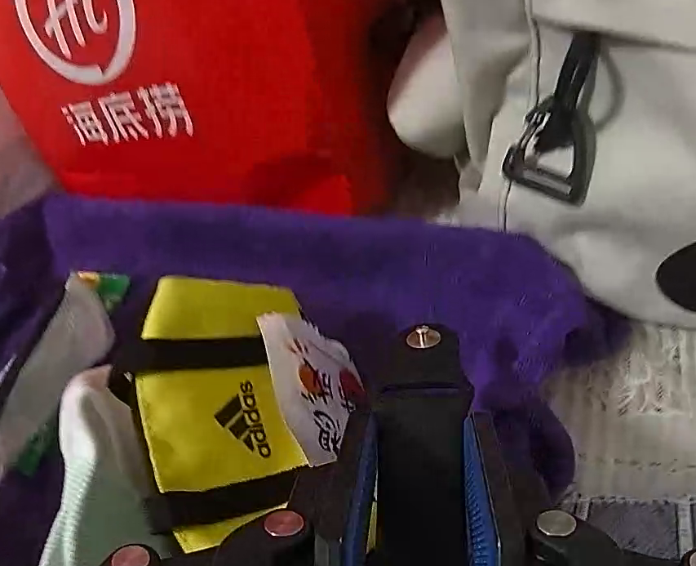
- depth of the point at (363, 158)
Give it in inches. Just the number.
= 9.2
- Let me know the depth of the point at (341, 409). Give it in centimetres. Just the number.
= 15.7
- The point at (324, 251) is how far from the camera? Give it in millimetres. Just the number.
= 227
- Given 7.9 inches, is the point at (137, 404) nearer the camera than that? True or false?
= true
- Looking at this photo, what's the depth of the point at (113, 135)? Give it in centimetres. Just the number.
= 24.4
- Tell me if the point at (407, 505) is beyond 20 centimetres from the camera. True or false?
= false
